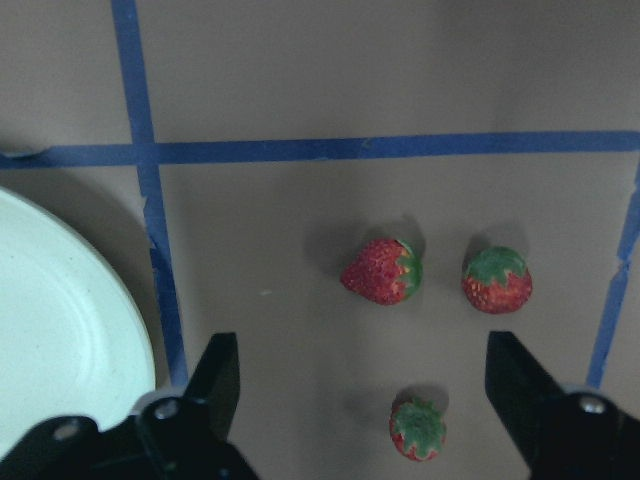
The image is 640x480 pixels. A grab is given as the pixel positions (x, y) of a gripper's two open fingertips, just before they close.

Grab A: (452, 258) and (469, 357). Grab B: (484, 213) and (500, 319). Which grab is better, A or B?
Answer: B

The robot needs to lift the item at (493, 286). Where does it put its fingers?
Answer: [[444, 304], [532, 235]]

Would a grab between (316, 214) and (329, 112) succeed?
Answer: No

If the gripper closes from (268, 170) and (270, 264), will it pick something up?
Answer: No

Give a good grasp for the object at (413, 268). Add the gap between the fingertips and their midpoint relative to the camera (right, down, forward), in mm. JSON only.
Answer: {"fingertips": [[371, 306], [386, 212]], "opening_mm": 51, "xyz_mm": [25, 11, 228]}

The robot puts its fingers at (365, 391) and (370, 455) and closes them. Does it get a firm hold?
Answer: No

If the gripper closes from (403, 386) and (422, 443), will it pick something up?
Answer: Yes

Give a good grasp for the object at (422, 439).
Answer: [[362, 450], [463, 379]]

